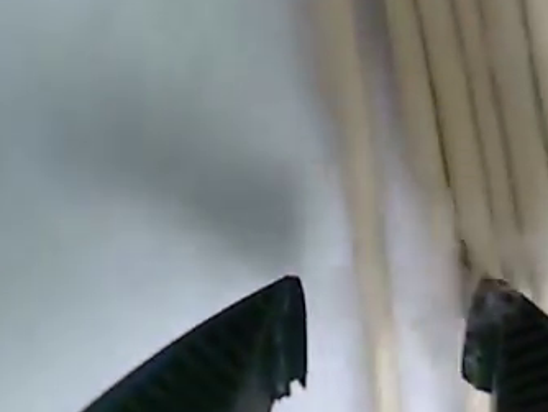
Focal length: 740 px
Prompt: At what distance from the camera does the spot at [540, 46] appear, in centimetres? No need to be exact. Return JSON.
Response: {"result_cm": 12}

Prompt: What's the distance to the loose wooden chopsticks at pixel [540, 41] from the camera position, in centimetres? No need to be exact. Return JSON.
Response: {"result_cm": 12}

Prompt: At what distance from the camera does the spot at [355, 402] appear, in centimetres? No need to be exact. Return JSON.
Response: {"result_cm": 14}

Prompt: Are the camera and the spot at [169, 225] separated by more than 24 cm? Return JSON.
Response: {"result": false}

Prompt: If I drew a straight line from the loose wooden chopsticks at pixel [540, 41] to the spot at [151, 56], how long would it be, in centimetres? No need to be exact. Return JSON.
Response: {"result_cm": 7}

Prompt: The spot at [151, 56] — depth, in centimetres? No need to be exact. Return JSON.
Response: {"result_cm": 13}

